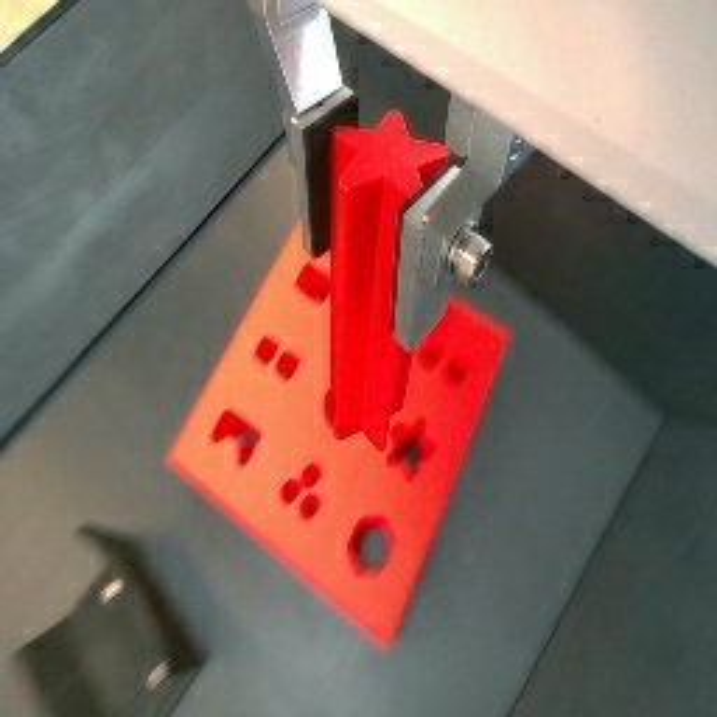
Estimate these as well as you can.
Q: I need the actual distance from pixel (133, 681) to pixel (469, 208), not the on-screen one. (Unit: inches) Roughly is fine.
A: 17
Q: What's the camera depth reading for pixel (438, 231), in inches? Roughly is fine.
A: 4
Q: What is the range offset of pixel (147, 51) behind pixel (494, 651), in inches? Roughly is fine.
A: 4
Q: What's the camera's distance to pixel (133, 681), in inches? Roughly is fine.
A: 15
